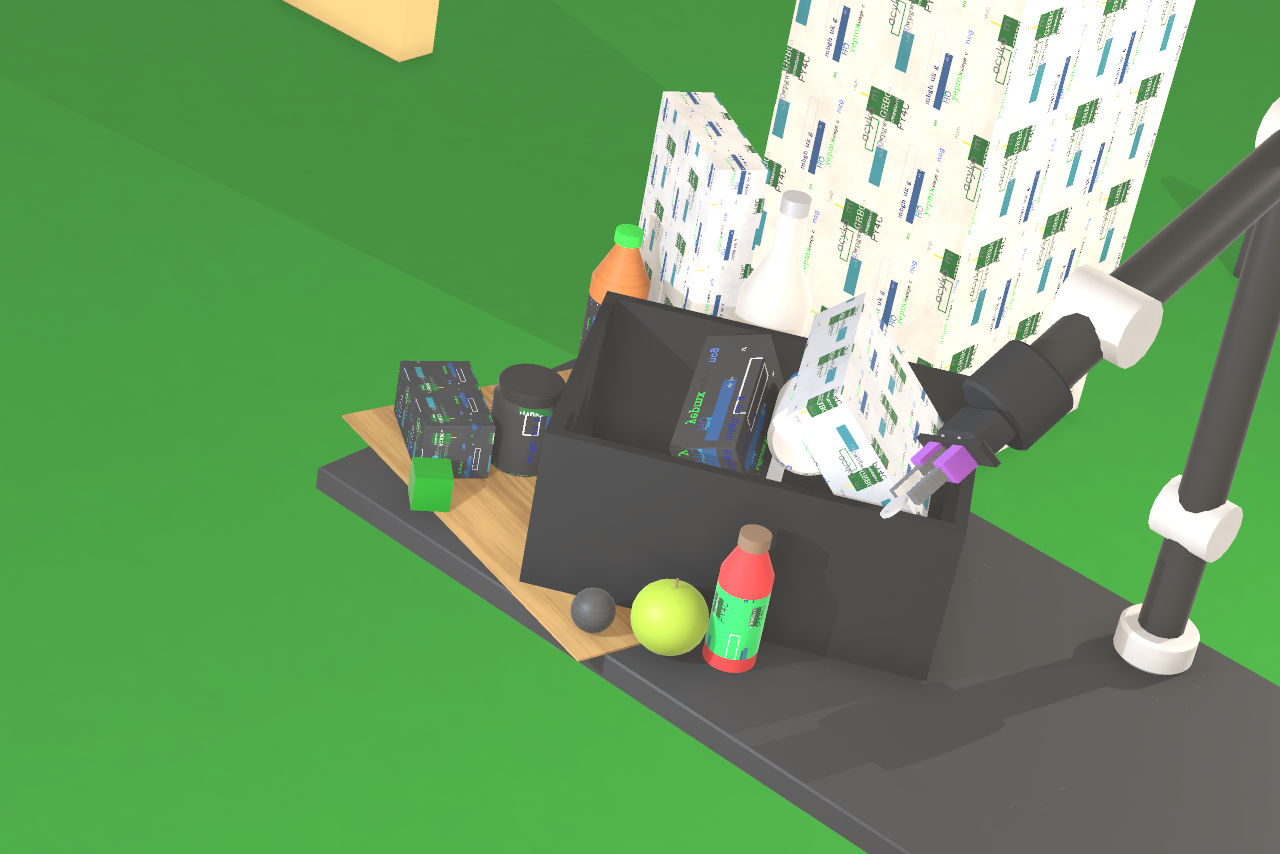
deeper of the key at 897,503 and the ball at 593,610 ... The ball.
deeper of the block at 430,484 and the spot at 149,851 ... The spot at 149,851.
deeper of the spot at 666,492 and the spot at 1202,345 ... The spot at 1202,345.
